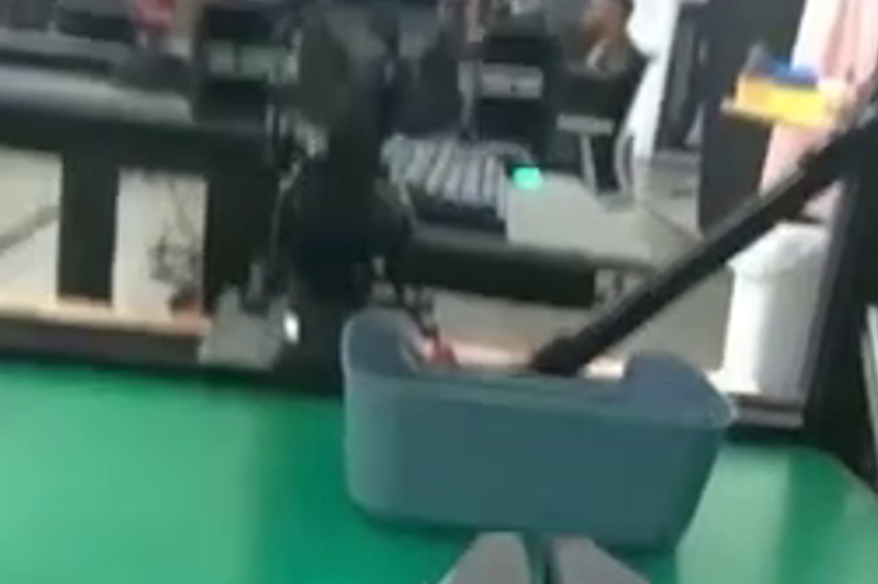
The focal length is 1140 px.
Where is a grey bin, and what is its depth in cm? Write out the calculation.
Location: (533, 452)
Edges: (343, 410), (710, 465)
Span in pixels = sqrt((710 - 343)**2 + (465 - 410)**2) = 371 px
Physical span ~ 18.8 cm
Depth = focal length * physical span / span in pixels = 1140 * 18.8 / 371 = 57.8 cm
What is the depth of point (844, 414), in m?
0.794
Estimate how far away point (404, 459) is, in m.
0.563
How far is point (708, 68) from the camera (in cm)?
365.8
